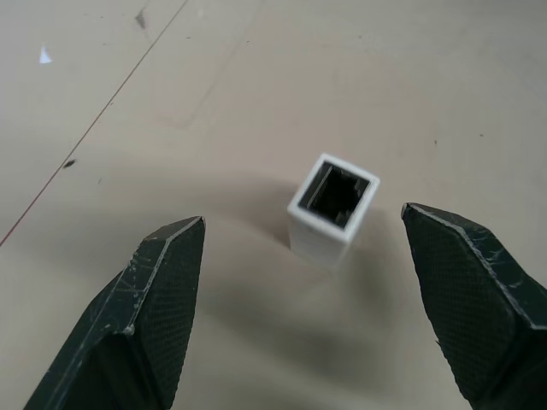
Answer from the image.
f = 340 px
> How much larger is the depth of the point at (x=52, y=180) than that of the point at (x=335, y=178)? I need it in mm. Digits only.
38
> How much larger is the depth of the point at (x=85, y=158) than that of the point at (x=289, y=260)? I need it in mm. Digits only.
29
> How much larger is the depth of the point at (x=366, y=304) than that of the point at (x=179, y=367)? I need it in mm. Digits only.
25
